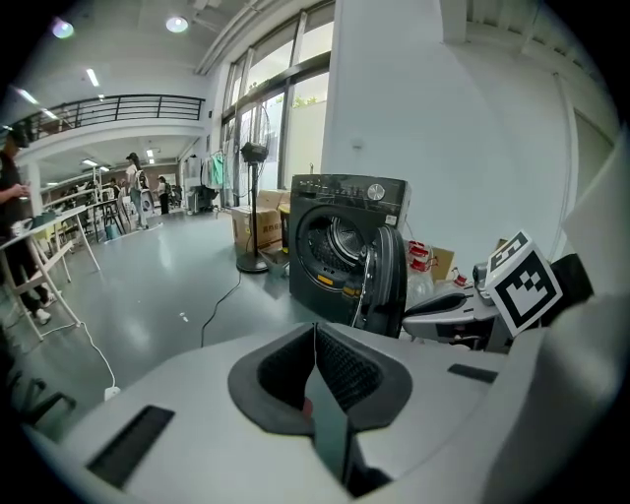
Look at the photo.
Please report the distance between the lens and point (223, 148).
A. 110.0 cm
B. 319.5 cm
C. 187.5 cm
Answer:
B. 319.5 cm
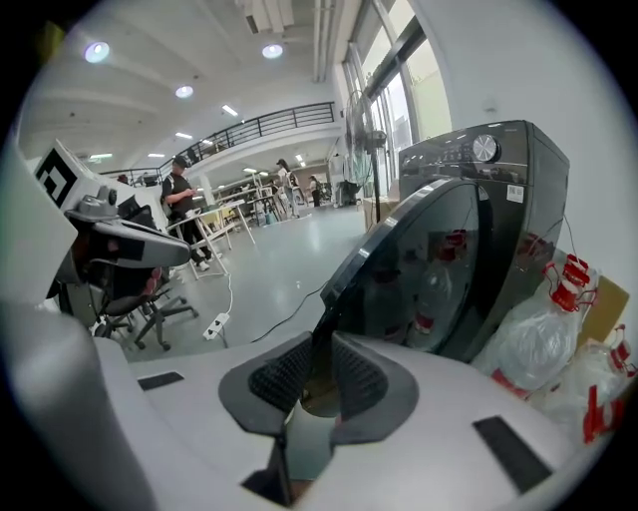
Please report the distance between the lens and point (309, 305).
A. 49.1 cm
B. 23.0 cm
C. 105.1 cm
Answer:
C. 105.1 cm
